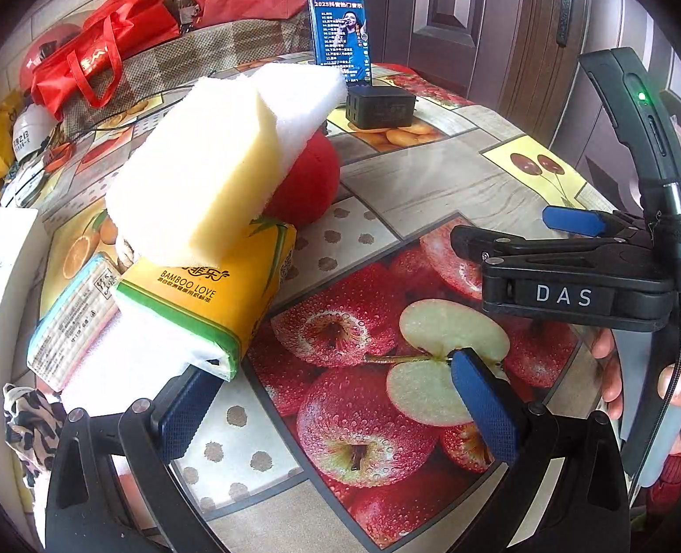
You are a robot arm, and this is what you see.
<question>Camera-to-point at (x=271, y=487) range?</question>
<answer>about 8.0 cm</answer>
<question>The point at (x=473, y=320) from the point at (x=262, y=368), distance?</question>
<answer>about 10.2 cm</answer>
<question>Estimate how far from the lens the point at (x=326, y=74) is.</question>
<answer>about 10.4 cm</answer>
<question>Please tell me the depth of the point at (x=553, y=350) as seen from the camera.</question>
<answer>about 11.2 cm</answer>
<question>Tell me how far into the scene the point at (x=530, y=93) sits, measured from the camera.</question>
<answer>about 29.0 cm</answer>
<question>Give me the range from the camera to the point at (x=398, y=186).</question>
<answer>about 18.3 cm</answer>
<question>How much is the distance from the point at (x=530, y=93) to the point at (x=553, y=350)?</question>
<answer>about 44.2 cm</answer>
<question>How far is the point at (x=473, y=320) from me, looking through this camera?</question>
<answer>about 12.3 cm</answer>
